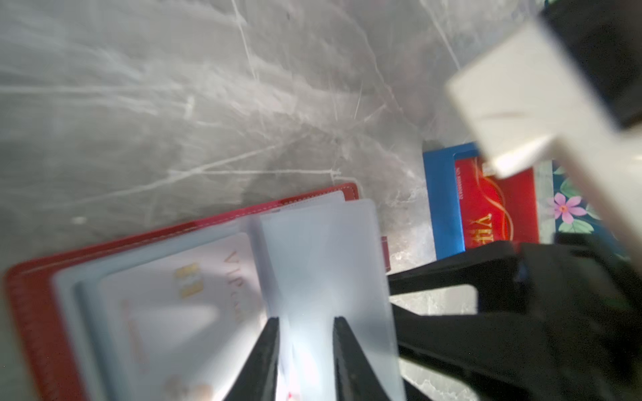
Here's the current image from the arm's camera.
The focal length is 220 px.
The range from the camera to the pale card at <181, 312> is 9.0 cm.
Comparing the red card at <497, 209> with the surface at <113, 175>, the nearer to the camera is the surface at <113, 175>.
The surface at <416, 213> is farther from the camera than the surface at <48, 93> by 11.8 cm.
A straight line from the blue tray at <440, 201> to the red card at <497, 209> would be 4.4 cm long.
Between the blue tray at <440, 201> and the surface at <167, 170>, the one more in the foreground is the surface at <167, 170>.
The surface at <300, 19> and the surface at <48, 93> sit about 12.4 cm from each other.
The picture puts the surface at <101, 40> at a depth of 8.7 cm.
The distance from the camera to the surface at <300, 19> is 13.6 cm.
